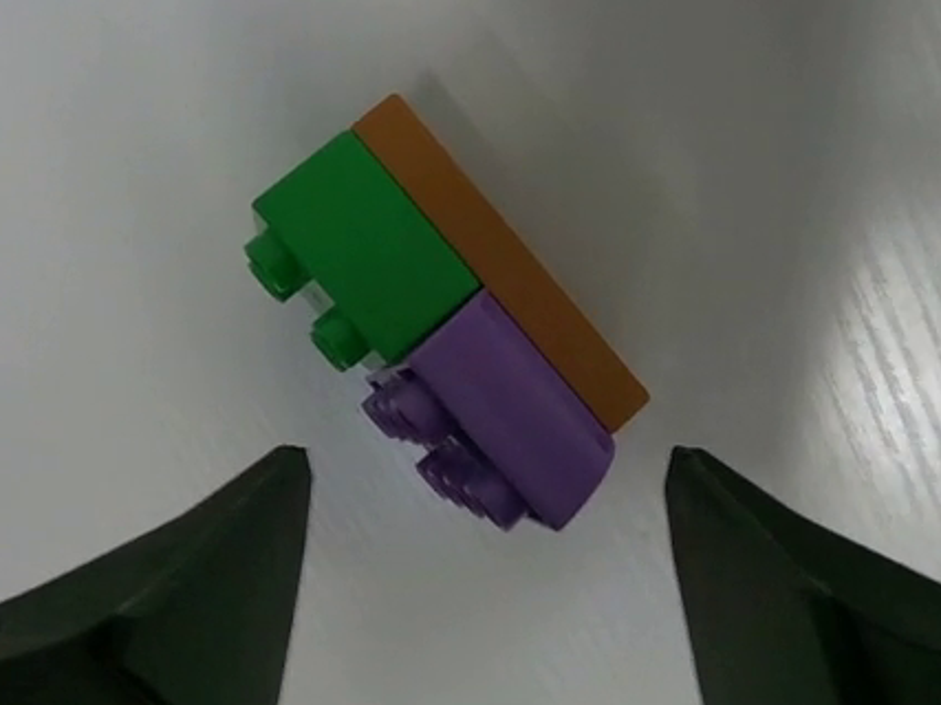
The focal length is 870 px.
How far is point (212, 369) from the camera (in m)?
0.185
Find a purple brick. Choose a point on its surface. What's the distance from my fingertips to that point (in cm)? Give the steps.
Where the fingertips would meet: at (486, 469), depth ≈ 14.9 cm
Purple brick: at (492, 410), depth ≈ 11.8 cm
Ahead = object depth − fingertip depth = 11.8 − 14.9 = -3.1 cm
Right of the fingertips ≈ 0.1 cm
Down from the fingertips ≈ -1.2 cm
Distance = √(ahead² + right² + down²) = √((-3.1)² + 0.1² + (-1.2)²) = 3.3 cm
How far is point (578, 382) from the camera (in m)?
0.133
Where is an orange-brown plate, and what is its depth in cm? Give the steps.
Pixel: (523, 294)
Edges: (372, 108), (632, 416)
Apparent size = √((632 − 372)² + (416 − 108)²) = 403 px
Real size ≈ 6.2 cm
Depth = focal length × real size / apparent size = 870 × 6.2 / 403 = 13.4 cm
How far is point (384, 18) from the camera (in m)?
0.153
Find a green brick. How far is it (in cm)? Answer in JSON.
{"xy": [362, 239], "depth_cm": 12.9}
